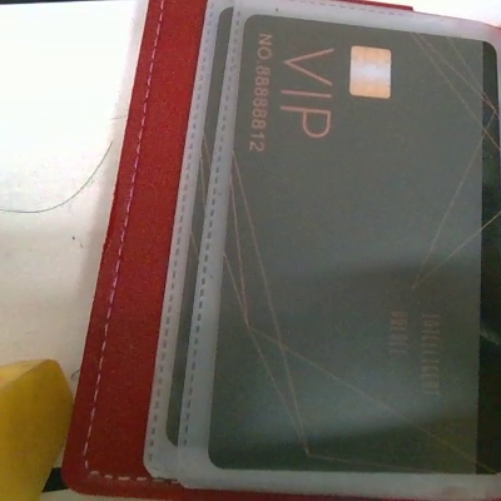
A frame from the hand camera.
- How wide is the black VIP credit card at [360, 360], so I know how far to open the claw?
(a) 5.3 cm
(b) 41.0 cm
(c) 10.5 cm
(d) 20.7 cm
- (a) 5.3 cm
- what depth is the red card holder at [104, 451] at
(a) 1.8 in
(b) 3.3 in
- (b) 3.3 in
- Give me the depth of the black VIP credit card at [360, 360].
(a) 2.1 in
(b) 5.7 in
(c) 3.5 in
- (c) 3.5 in
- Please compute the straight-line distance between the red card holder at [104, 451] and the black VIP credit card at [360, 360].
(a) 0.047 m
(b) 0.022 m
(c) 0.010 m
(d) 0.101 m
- (a) 0.047 m
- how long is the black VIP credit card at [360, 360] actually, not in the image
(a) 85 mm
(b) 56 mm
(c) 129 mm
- (a) 85 mm
